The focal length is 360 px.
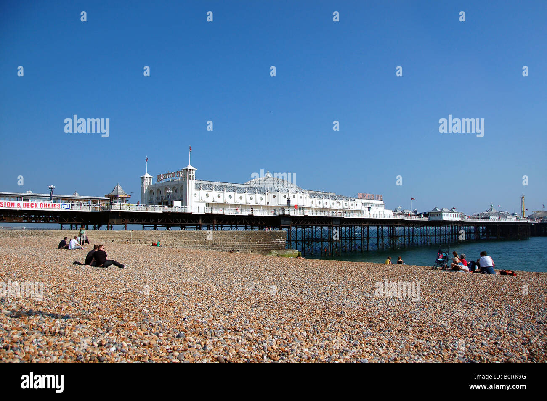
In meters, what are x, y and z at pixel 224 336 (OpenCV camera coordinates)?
(-0.82, 2.31, 6.12)

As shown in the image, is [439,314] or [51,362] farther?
[439,314]

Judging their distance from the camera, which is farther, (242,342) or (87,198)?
(87,198)

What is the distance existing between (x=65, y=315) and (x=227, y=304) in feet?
10.9

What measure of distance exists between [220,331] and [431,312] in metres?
5.23

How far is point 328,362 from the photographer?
17.6 feet

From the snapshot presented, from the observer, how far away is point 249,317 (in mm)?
7375

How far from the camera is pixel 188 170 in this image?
43.3 metres

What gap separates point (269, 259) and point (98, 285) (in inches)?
489

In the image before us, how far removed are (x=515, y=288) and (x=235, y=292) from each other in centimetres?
934

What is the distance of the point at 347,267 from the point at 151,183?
128ft

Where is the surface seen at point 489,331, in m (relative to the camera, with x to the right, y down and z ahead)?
(4.46, 2.71, 7.45)

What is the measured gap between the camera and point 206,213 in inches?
1604

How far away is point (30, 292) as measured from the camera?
26.5ft

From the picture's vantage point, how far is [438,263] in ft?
57.2

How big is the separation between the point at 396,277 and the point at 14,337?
12.5m

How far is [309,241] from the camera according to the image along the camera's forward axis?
60688mm

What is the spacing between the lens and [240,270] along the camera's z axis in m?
14.8

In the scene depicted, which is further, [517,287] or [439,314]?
[517,287]

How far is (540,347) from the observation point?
6.68 meters
